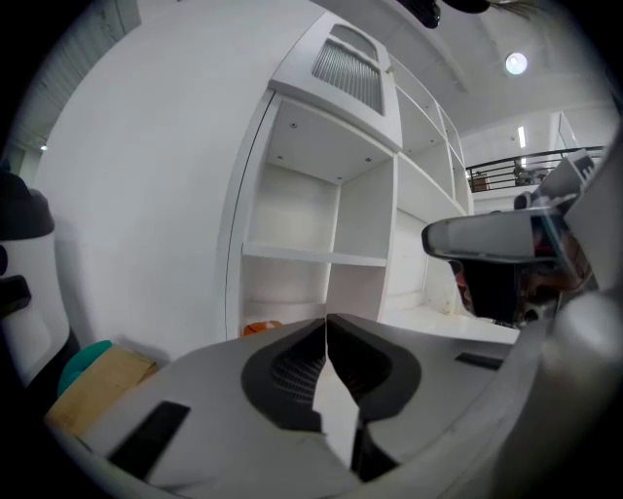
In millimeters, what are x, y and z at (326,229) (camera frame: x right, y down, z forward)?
(30, -59, 471)

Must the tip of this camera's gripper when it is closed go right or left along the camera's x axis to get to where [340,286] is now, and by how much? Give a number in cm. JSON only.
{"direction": "right", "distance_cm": 5.8}

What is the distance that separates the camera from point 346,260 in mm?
231

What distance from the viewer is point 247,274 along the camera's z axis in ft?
1.272

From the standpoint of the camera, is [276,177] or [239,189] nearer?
[239,189]

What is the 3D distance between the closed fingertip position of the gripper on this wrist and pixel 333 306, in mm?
342

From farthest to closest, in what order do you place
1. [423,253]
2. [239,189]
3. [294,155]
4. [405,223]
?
[423,253] > [405,223] > [294,155] > [239,189]

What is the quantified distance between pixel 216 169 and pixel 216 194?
0.068m

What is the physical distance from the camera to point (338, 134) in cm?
23.7

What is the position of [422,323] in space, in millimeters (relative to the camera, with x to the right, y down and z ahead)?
(451, 323, 507)

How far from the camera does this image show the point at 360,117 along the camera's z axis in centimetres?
21.0

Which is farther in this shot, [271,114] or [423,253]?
[423,253]

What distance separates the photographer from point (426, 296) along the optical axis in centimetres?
74.6

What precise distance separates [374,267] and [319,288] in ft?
0.764

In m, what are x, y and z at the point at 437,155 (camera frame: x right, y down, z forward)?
(0.542, -0.416, 0.485)

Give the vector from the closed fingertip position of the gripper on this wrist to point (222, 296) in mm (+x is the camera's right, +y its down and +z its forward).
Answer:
(-125, 7, 48)

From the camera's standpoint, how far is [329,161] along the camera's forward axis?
0.336 m

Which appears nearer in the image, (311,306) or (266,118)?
(266,118)

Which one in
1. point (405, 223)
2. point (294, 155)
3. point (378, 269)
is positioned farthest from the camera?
point (405, 223)

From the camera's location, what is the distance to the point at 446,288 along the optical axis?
2.132 ft

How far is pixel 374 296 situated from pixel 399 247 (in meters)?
0.456

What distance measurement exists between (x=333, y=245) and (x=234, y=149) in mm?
400

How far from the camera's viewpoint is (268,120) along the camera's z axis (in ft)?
0.544

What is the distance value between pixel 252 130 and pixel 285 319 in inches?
18.25

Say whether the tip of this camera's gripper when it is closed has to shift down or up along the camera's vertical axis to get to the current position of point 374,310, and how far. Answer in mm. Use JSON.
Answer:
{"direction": "down", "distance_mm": 79}

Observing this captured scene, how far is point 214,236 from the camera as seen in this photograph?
31.0 cm

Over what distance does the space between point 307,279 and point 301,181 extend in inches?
12.07
